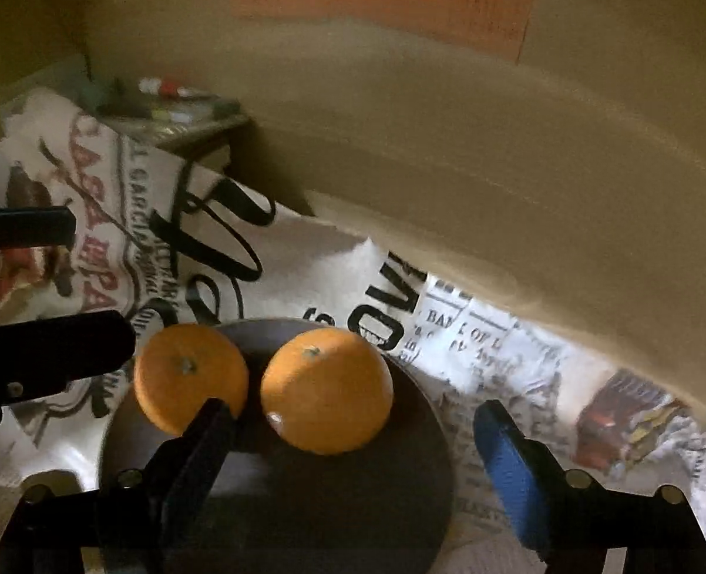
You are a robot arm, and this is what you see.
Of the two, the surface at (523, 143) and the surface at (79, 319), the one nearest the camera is the surface at (79, 319).
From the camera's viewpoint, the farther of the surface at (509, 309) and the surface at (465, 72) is the surface at (509, 309).
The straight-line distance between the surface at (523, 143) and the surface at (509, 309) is 4.9 in.
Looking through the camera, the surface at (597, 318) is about 8.6 in away.
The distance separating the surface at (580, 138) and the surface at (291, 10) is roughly 7.9 in.
